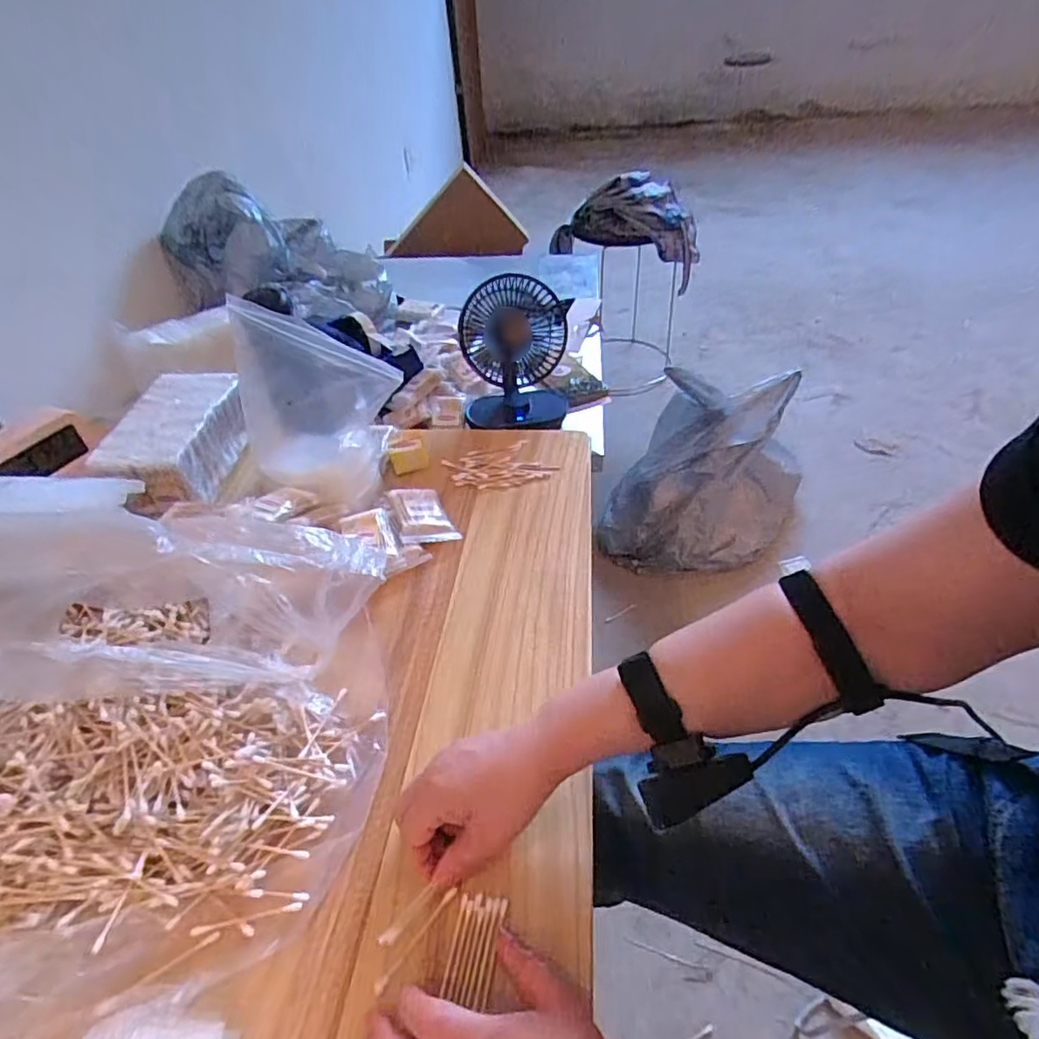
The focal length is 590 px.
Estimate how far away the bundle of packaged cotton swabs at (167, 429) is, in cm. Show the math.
Endpoints: (98, 444), (247, 444)
Physical span: about 19.1 cm
Span in the image = 247 - 98 = 149 px
Depth = focal length * physical span / span in the image = 590 * 19.1 / 149 = 75.6 cm
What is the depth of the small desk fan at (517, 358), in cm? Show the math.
Endpoints: (512, 273), (512, 429)
Physical span: about 23.3 cm
Span in the image = 429 - 273 = 156 px
Depth = focal length * physical span / span in the image = 590 * 23.3 / 156 = 88.1 cm
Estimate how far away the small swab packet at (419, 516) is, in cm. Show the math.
Endpoints: (387, 493), (461, 538)
Physical span: about 9.9 cm
Span in the image = sqrt((461 - 387)^2 + (538 - 493)^2) = 87 px
Depth = focal length * physical span / span in the image = 590 * 9.9 / 87 = 67.1 cm
